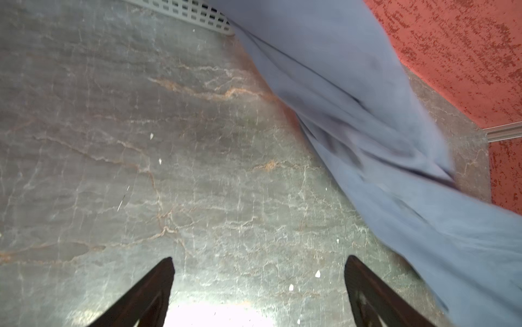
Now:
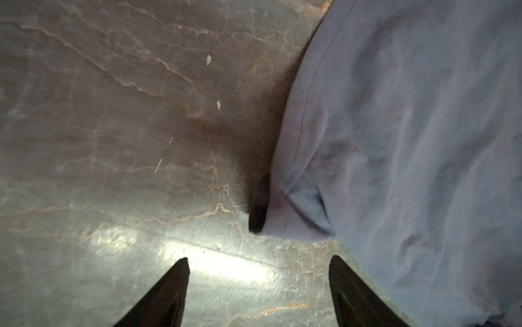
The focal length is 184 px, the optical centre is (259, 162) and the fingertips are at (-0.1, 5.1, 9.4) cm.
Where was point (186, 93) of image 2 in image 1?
[137, 157]
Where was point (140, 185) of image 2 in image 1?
[107, 220]
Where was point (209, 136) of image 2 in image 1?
[154, 182]
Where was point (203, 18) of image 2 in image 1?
[146, 114]
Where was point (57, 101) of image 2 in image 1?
[54, 175]
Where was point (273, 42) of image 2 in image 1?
[194, 119]
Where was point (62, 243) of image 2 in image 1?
[50, 268]
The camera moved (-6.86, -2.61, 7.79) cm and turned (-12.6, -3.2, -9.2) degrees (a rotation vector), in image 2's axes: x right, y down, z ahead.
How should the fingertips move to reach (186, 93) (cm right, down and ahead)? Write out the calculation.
Match in image 1: (137, 157)
Lens distortion: small
Corrected for the turn = (137, 157) rotated by (12.6, 3.2, 9.2) degrees = (152, 98)
Disparity in x = 152 − 186 = -34 px
Pixels from centre = 152 − 259 = -107 px
Depth = (focal length × move right − pixels from centre × move ahead) ÷ disparity = (184 × (-6.86) − (-107) × 7.79) ÷ (-34) = (-1262.24 − (-833.53)) ÷ (-34) = -428.71 ÷ (-34) = 12.6 cm
Right of the camera ≈ -4.9 cm
Down from the camera ≈ -4.4 cm
From the fingertips = (right, down, depth) − fingertips = (-4.9, -4.4, 12.6) − (-0.1, 5.1, 9.4) = (-4.8, -9.5, 3.2) cm
Between the fingers? no
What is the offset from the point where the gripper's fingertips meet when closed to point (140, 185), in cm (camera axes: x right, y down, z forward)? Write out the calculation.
Match in image 1: (107, 220)
Lens distortion: small, but non-square pixels can throw off triangulation
Estimated depth ≈ 12.5 cm
Right of the camera = (x − centre x) × depth ÷ focal length = (140 − 259) × 12.5 ÷ 184 = -8.1 cm
Down from the camera = (y − centre y) × depth ÷ focal length = (185 − 162) × 12.5 ÷ 184 = 1.6 cm
From the fingertips = (right, down, depth) − fingertips = (-8.1, 1.6, 12.5) − (-0.1, 5.1, 9.4) = (-8.0, -3.5, 3.1) cm
Between the fingers? no
